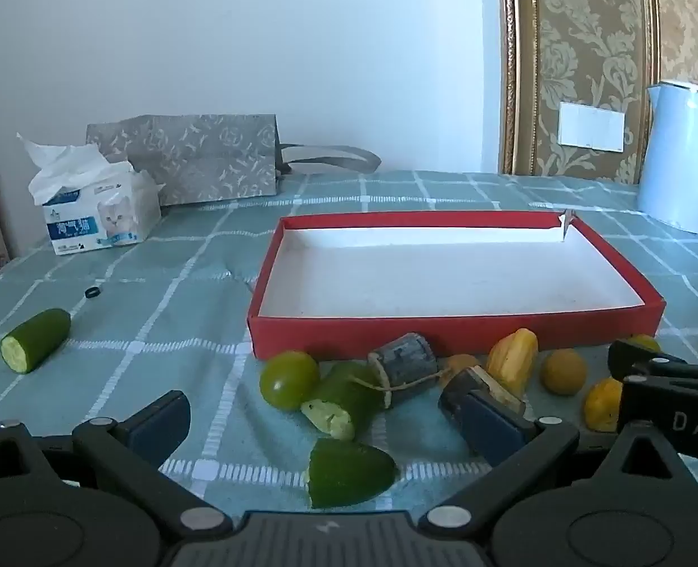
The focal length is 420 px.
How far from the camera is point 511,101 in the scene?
0.722 m

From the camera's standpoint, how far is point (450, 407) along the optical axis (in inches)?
8.33

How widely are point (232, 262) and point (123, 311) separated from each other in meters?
0.121

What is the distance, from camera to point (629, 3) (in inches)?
24.12

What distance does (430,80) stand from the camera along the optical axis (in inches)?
31.39

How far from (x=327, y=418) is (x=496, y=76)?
2.515 feet

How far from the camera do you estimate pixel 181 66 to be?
2.500 ft

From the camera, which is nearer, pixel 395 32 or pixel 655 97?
pixel 655 97

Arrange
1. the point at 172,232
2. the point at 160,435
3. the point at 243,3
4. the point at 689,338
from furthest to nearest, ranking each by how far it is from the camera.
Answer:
the point at 243,3
the point at 172,232
the point at 689,338
the point at 160,435

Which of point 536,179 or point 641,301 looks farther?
point 536,179

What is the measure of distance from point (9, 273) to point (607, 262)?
2.240ft

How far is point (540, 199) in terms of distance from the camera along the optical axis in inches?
23.13

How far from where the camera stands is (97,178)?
43.3 cm

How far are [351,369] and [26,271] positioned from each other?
0.447 m

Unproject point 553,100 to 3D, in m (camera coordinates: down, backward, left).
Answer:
(-0.372, -0.728, -0.419)

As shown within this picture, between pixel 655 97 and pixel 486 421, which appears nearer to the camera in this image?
pixel 486 421

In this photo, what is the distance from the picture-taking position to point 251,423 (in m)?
0.226

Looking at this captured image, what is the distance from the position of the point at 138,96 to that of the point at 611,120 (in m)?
1.038

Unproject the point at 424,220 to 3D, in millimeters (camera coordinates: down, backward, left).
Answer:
(-65, -431, -78)

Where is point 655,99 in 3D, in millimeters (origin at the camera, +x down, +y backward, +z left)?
(-306, -509, -511)

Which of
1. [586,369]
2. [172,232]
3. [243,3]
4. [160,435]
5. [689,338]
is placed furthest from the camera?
[243,3]

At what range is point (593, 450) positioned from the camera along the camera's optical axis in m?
0.082

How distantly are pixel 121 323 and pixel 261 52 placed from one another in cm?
67.7
